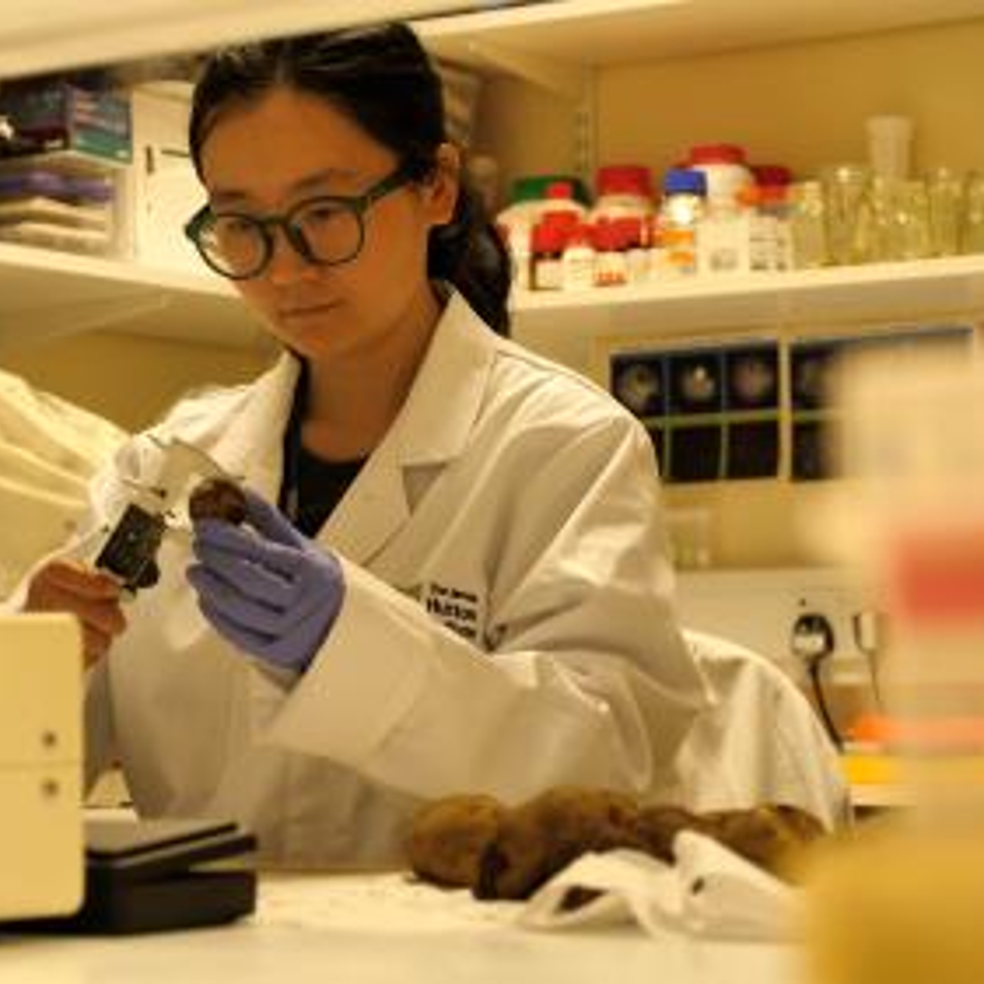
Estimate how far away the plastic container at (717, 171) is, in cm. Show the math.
Edge pixels: (686, 164), (748, 165)
Real size ≈ 9.1 cm
Apparent size = sqrt((748 - 686)^2 + (165 - 164)^2) = 62 px
Focal length ≈ 2470 px
Depth = focal length * real size / apparent size = 2470 * 9.1 / 62 = 362.5 cm
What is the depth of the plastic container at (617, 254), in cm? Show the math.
Edge pixels: (616, 216), (616, 286)
Real size ≈ 10.4 cm
Apparent size = 286 - 216 = 70 px
Depth = focal length * real size / apparent size = 2470 * 10.4 / 70 = 367.0 cm
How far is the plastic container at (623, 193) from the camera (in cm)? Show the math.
Edge pixels: (594, 190), (654, 190)
Real size ≈ 9.2 cm
Apparent size = 654 - 594 = 60 px
Depth = focal length * real size / apparent size = 2470 * 9.2 / 60 = 378.7 cm
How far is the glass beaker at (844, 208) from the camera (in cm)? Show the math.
Edge pixels: (847, 164), (848, 264)
Real size ≈ 14.3 cm
Apparent size = sqrt((848 - 847)^2 + (264 - 164)^2) = 100 px
Depth = focal length * real size / apparent size = 2470 * 14.3 / 100 = 353.2 cm
